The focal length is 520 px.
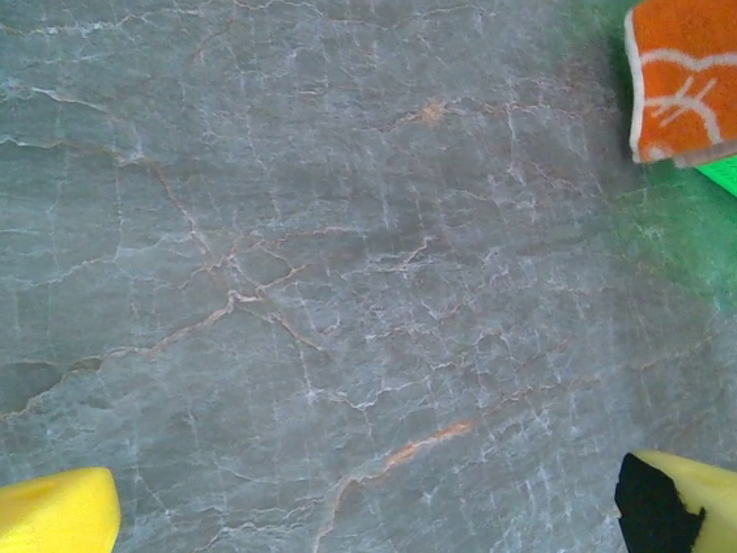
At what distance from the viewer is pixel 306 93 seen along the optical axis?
24.4 cm

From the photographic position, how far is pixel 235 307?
0.209 meters

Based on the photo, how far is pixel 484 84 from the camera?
30.9 centimetres

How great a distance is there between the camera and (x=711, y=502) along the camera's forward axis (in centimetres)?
7.1

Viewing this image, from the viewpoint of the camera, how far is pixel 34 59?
0.610 ft

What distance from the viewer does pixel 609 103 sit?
1.230ft

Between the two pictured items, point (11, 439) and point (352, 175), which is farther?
point (352, 175)

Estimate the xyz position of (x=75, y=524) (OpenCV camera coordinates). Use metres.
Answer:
(-0.048, 0.040, 0.081)

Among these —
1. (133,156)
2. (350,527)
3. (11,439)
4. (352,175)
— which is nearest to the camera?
(11,439)

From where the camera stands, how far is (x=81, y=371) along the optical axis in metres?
0.177

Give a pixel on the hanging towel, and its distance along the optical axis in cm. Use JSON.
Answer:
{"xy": [702, 67], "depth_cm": 34.2}

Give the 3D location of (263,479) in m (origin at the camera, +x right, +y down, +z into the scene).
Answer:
(-0.042, 0.081, 0.203)

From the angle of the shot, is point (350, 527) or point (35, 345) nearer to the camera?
point (35, 345)

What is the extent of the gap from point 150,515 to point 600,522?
0.829 feet

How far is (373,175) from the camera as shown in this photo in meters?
0.256

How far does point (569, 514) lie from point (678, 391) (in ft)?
0.460

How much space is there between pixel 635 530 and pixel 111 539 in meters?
0.094

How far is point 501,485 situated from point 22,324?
229 millimetres
